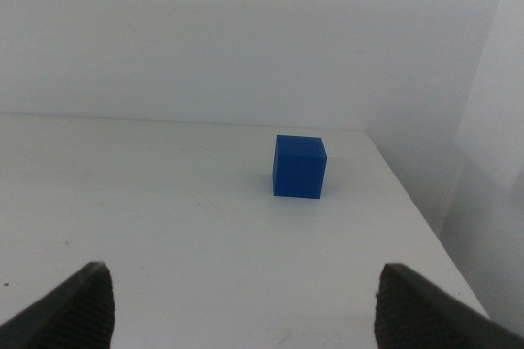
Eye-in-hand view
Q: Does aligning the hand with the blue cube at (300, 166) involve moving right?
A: Yes
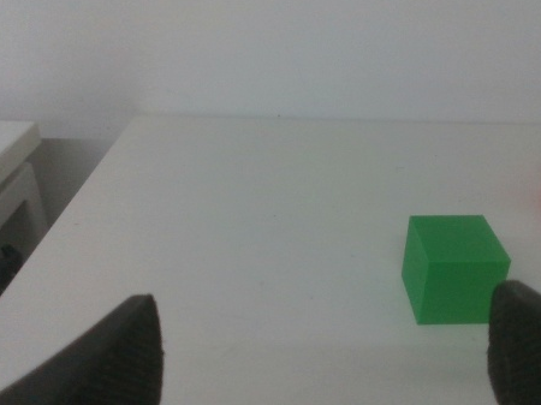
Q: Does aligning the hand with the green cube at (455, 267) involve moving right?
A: Yes
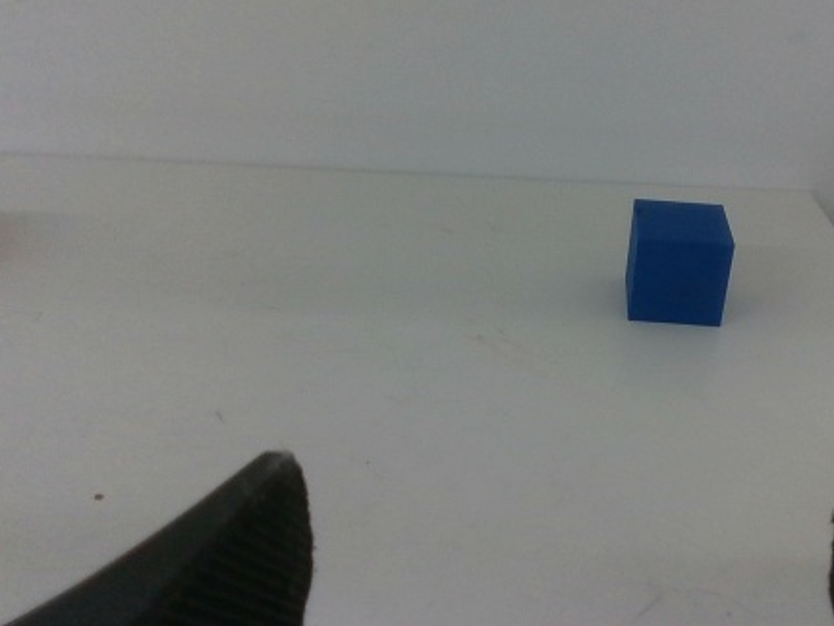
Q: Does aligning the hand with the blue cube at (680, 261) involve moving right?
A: Yes
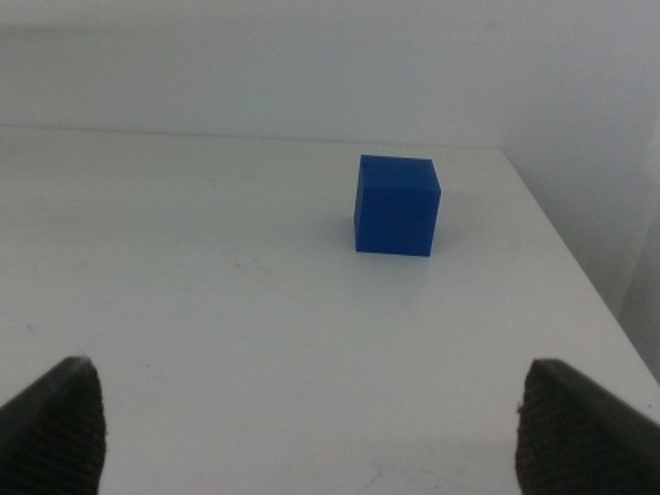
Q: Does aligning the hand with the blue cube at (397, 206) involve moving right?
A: Yes
